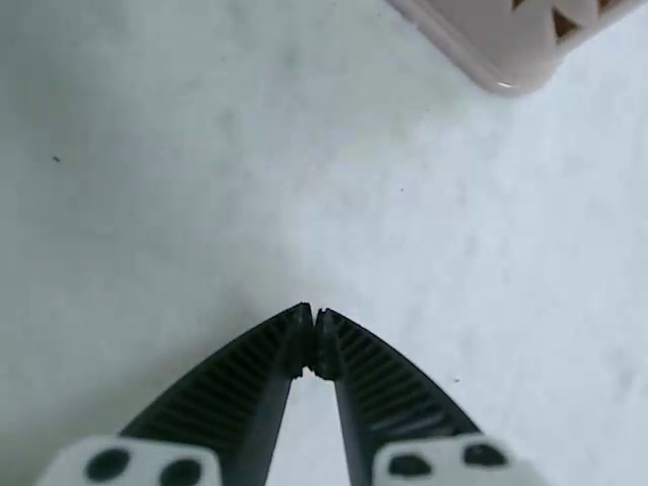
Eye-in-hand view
Tell me the distance from the camera to point column 118, row 299.
Answer: Approximately 0.137 m.
Nearer to camera: point column 78, row 60, or point column 567, row 438?
Answer: Point column 78, row 60 is in front.
From this vantage point, how far off is point column 200, row 46?
Answer: The depth is 0.146 m.
quick q: point column 23, row 469 farther from cam than point column 367, row 422?
Answer: yes
Could you estimate how far point column 80, row 245 is from the camera?
Answer: It's about 0.135 m away.
Estimate the true distance between point column 200, row 46 and point column 567, row 438.
Answer: My estimate is 0.190 m.
